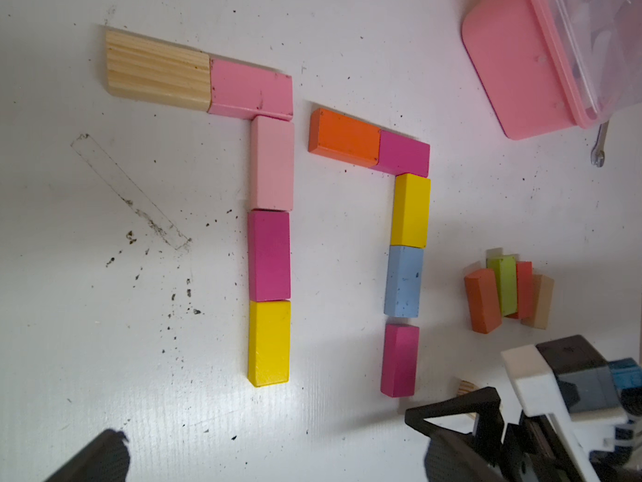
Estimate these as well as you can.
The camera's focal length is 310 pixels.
(1) Test: the magenta block near (402, 336) width greater than 0.7in? Reply YES or NO.
Solution: YES
(2) how long is the pink block near (250, 91)
Solution: 2.3in
(3) Measure the straight-line distance from the magenta block near (402, 336) to the pink block near (250, 91).
Solution: 8.8in
(4) Tell me how long the magenta block near (402, 336) is, end to end.
Solution: 2.4in
